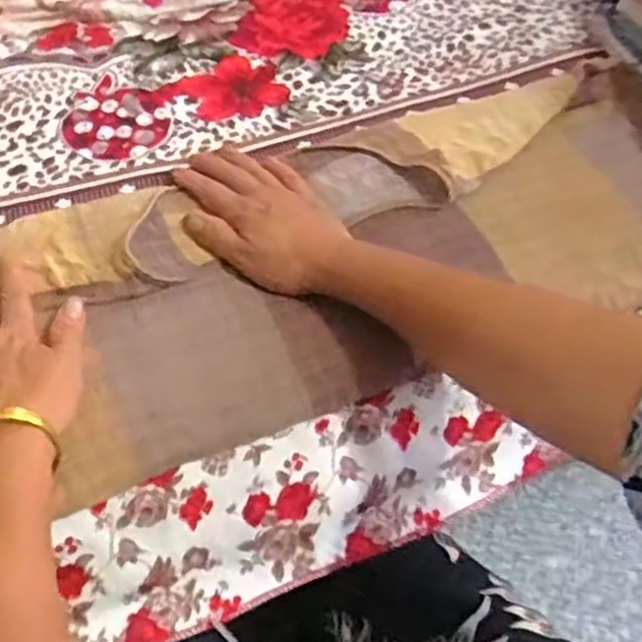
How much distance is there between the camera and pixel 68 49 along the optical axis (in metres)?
0.622

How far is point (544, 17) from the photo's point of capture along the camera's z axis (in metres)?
0.720

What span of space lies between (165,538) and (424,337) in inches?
7.65

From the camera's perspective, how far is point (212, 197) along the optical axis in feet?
1.735

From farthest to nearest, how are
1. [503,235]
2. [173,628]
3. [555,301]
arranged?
[503,235], [173,628], [555,301]

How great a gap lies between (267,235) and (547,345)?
0.604 ft

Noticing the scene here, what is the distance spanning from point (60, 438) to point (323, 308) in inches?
7.22

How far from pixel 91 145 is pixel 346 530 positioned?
0.337 meters

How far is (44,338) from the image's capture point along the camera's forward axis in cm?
44.1

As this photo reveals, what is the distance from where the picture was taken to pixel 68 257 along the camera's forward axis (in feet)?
1.593

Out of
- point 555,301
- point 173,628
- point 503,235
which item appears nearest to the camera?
point 555,301

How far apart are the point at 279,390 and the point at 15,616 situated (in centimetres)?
20.1

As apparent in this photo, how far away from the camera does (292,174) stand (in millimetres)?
562

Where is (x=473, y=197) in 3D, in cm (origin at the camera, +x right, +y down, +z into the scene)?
(10.3, -8.7, 55.6)

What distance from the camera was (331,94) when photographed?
0.635 meters

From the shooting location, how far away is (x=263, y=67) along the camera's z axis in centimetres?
64.4

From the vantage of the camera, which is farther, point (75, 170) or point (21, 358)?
point (75, 170)

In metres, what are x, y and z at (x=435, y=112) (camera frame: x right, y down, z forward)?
(0.087, -0.164, 0.617)

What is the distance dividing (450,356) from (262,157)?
0.766ft

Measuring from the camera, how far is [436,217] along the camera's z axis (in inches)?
21.58

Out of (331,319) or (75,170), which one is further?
(75,170)

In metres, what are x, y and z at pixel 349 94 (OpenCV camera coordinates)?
(0.020, -0.188, 0.637)
